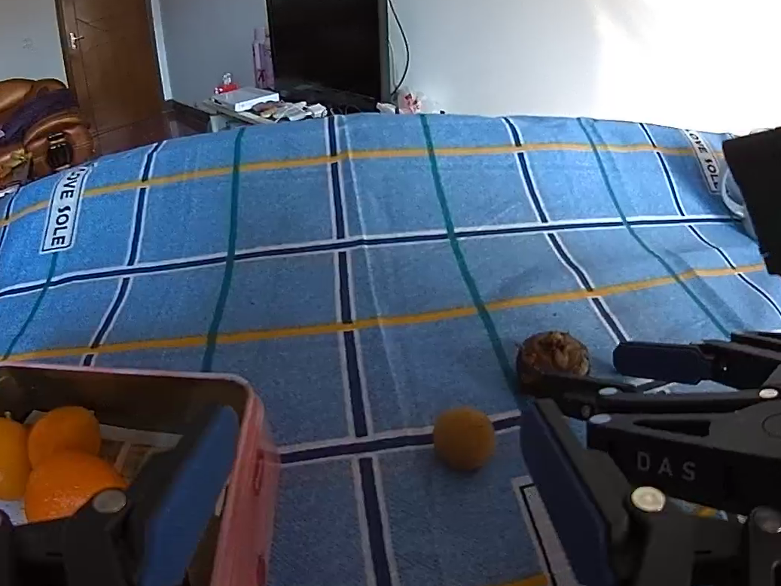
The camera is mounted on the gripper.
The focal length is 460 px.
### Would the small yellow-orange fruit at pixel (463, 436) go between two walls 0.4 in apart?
No

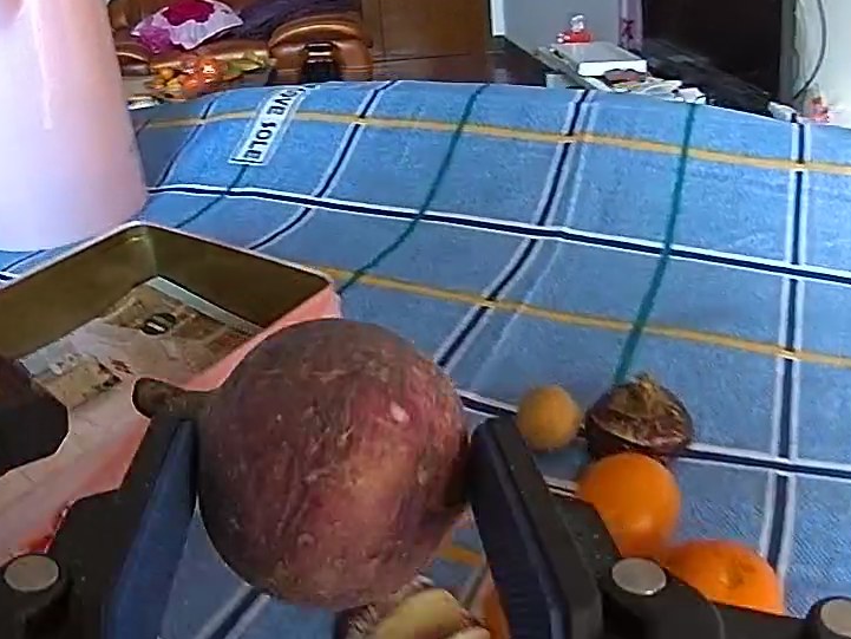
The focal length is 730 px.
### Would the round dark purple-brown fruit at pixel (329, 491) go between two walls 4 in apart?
Yes

